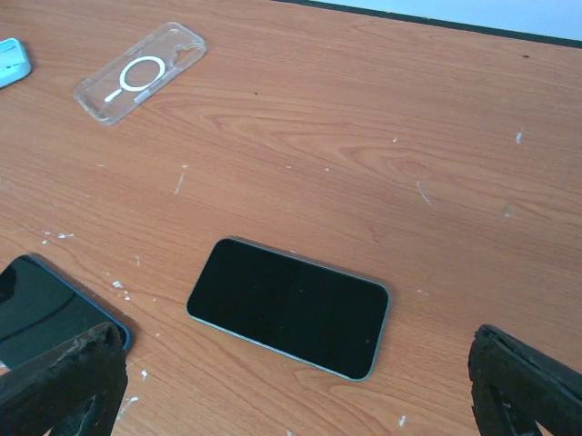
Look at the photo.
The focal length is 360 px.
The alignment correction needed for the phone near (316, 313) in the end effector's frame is 1.5cm right and 11.2cm down.
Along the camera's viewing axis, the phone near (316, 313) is 26.2cm out.
